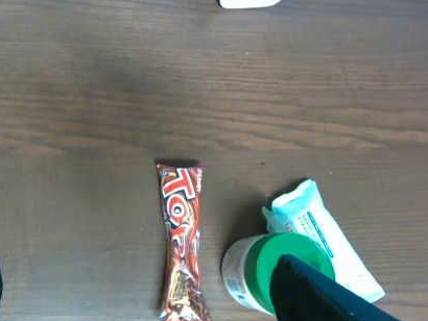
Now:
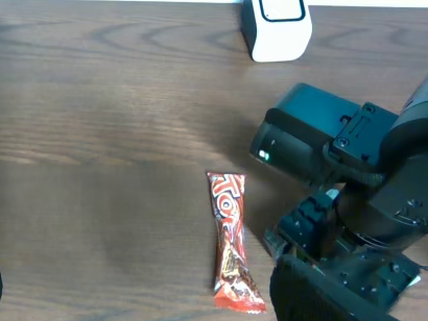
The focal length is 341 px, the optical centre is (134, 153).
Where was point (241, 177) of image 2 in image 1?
[198, 172]
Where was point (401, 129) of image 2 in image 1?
moved
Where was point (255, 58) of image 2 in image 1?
[223, 4]
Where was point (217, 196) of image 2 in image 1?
[167, 197]
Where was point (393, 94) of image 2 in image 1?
[383, 53]
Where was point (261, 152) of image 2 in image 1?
moved
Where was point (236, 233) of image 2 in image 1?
[189, 243]
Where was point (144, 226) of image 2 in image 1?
[77, 236]
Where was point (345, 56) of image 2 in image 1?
[332, 2]
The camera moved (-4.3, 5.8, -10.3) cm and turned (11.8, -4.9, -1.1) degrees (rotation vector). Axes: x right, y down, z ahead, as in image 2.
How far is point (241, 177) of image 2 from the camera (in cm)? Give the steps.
Same point in image 1: (198, 172)
Lens distortion: small
With the camera's turn undone = (198, 172) rotated by (-11.8, 4.9, 1.1) degrees = (231, 247)
Shift in y = 247 − 177 = 70 px
Pixels from centre = 247 − 153 = 94 px
Depth = (focal length × move down − pixels from centre × move ahead) / shift = (341 × 5.8 − 94 × (-10.3)) / 70 = (1977.8 − (-968.2)) / 70 = 2946 / 70 = 42.1 cm
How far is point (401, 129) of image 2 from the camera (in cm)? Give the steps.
Same point in image 1: it moved, so can't triangulate
Depth ≈ 17.6 cm
